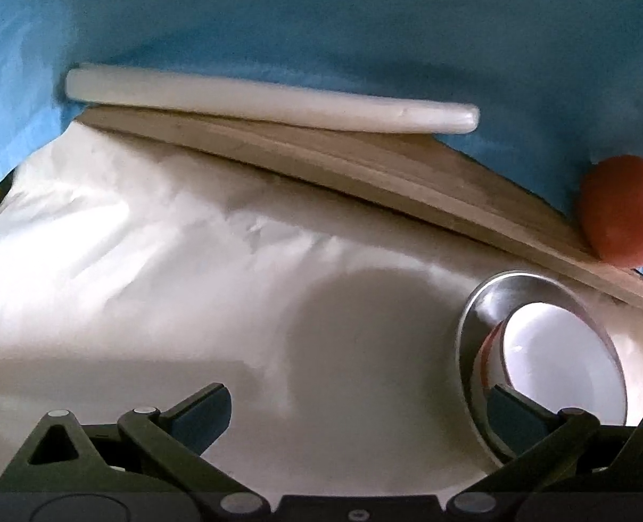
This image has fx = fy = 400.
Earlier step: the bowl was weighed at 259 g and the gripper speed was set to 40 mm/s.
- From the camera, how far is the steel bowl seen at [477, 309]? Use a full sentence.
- The range from the camera to the steel bowl seen at [477, 309] is 188 mm.
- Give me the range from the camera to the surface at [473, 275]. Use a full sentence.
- The surface at [473, 275] sits 249 mm from the camera.
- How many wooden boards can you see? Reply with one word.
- One
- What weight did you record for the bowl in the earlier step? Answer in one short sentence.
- The bowl weighed 259 g.
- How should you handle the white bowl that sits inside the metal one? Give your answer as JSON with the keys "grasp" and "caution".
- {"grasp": "pinch the rim with one finger inside and one outside", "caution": "lift slowly and straight up so it doesn't knock against the metal bowl"}
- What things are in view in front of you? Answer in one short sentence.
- I can see a white stick, a wooden board, a round red object, a metal bowl with a white bowl in it, and the black gripper, with blue and pale sheets behind them.
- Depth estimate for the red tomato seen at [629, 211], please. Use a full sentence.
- In this image, the depth of the red tomato seen at [629, 211] is roughly 173 mm.
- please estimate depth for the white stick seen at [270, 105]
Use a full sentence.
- The camera sees the white stick seen at [270, 105] at a depth of 190 mm.
